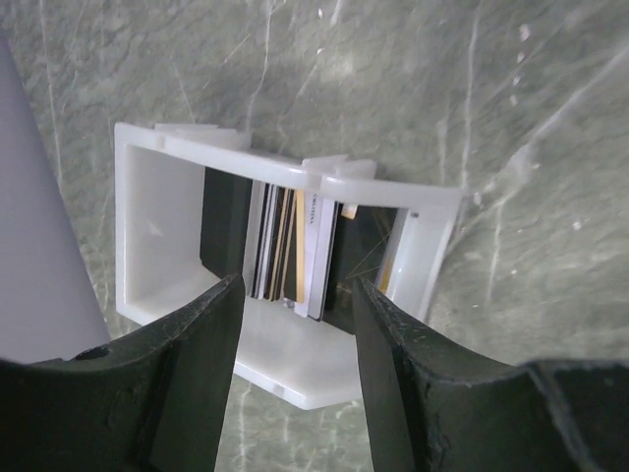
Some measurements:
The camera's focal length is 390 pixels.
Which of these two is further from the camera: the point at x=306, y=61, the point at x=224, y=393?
The point at x=306, y=61
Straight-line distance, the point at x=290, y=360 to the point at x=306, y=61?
Approx. 6.9 inches
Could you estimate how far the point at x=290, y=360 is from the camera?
Approx. 8.2 inches
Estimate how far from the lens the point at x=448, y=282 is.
Approx. 9.0 inches
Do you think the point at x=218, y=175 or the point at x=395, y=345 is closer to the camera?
The point at x=395, y=345
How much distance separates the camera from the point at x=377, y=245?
Approx. 8.9 inches
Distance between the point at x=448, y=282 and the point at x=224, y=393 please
Approx. 6.1 inches
